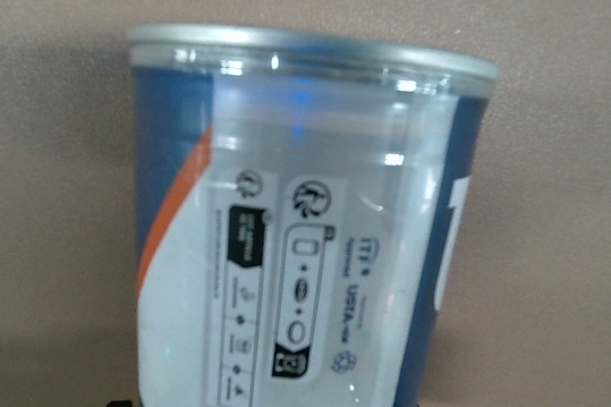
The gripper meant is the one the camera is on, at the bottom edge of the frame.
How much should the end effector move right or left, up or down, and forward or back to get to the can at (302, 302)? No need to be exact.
right 1 centimeter, up 6 centimeters and back 8 centimeters

